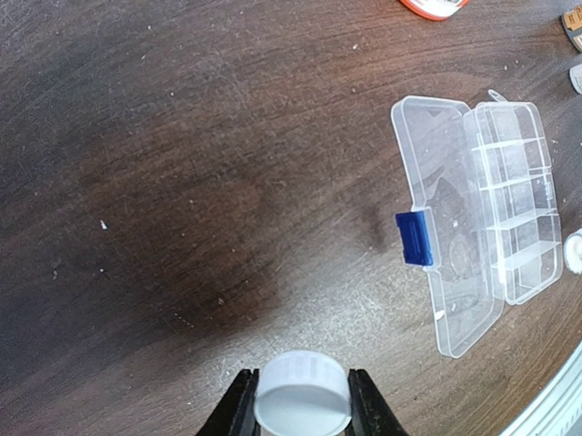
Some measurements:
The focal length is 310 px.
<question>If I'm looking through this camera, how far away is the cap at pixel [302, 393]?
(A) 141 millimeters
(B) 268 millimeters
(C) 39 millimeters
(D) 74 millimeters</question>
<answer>(D) 74 millimeters</answer>
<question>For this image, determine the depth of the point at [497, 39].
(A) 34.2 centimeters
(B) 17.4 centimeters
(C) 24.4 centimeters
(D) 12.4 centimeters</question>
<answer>(B) 17.4 centimeters</answer>
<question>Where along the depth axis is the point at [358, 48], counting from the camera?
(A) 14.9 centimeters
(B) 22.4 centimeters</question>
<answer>(A) 14.9 centimeters</answer>
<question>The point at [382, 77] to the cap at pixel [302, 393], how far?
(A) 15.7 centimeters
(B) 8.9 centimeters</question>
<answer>(A) 15.7 centimeters</answer>
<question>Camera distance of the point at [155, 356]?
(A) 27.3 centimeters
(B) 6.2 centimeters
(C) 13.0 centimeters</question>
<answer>(C) 13.0 centimeters</answer>
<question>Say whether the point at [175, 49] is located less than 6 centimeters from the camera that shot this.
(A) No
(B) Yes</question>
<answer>(A) No</answer>
